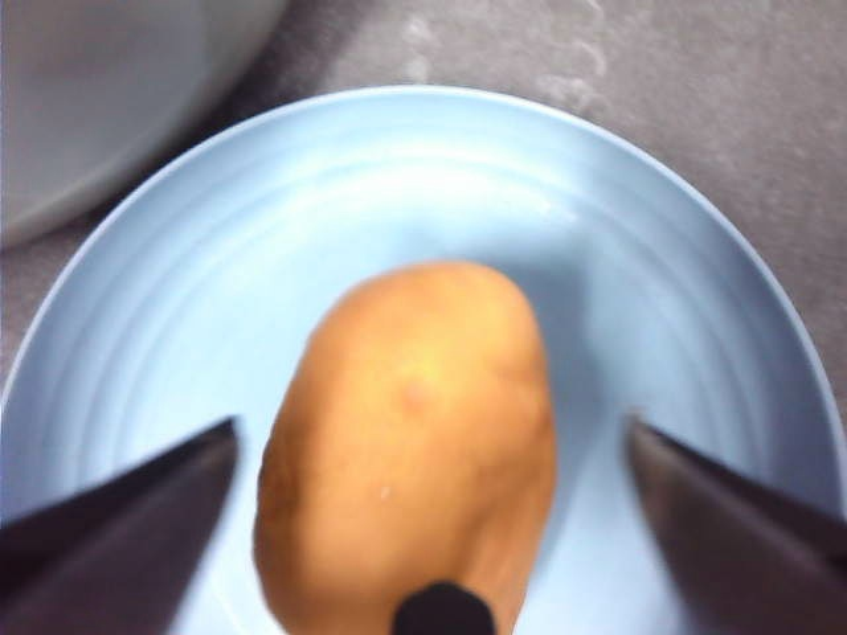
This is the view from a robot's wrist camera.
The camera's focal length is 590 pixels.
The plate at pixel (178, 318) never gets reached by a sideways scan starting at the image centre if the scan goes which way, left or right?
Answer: right
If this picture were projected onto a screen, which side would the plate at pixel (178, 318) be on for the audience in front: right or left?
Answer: left
